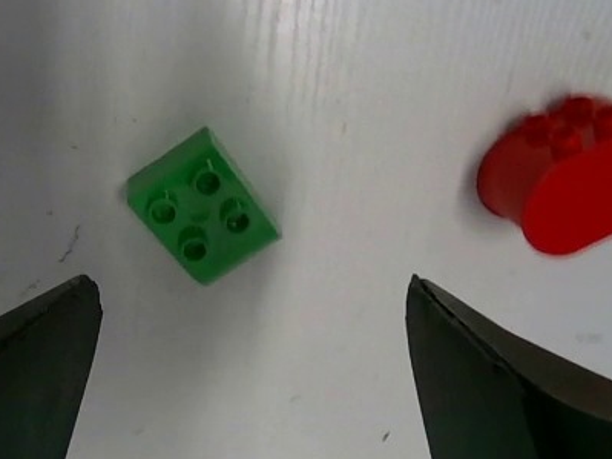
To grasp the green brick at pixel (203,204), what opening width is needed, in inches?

about 1.2 in

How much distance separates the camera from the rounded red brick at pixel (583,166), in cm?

about 19.3 cm

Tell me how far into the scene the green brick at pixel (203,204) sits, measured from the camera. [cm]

about 18.7 cm

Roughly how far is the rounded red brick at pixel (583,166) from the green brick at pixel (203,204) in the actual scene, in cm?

about 12.3 cm

